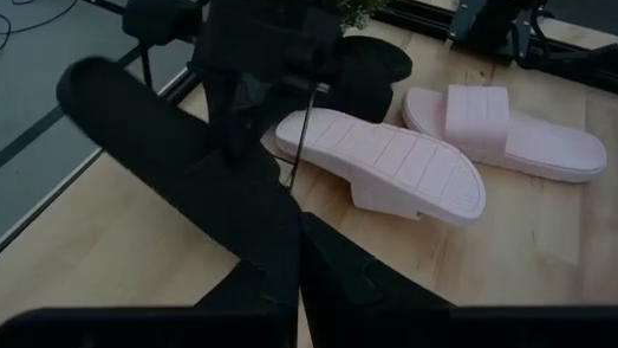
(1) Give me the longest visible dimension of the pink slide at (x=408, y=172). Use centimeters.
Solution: Approx. 19.7 cm
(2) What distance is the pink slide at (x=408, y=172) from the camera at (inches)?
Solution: Approx. 15.9 in
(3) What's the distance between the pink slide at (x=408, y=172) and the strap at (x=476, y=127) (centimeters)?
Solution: Approx. 14.4 cm
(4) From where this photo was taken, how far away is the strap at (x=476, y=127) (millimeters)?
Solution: Approx. 475 mm
